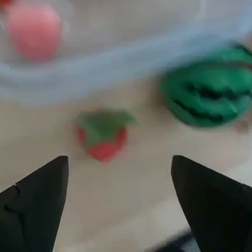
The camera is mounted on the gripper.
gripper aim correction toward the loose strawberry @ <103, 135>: left by 0.9 centimeters, up by 0.5 centimeters
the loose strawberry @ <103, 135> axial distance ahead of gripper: 2.9 centimeters
